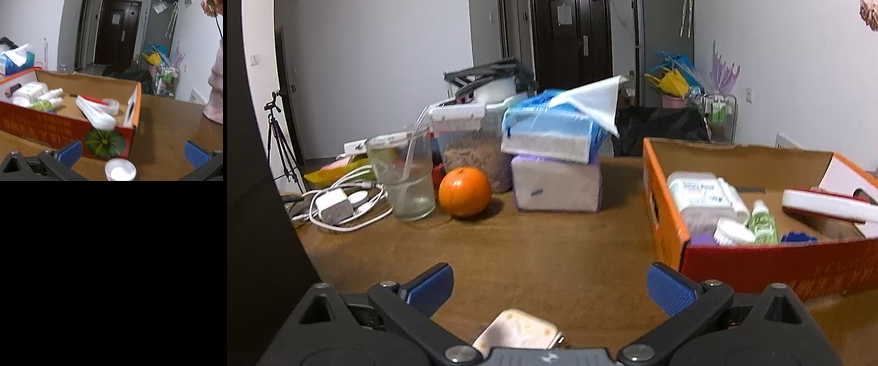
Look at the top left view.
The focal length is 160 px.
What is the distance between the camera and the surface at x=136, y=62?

4.27 m

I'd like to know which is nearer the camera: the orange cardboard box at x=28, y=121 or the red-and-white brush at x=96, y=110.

The red-and-white brush

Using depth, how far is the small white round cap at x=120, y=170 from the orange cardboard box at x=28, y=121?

0.16 m

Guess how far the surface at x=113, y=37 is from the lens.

4.57 m

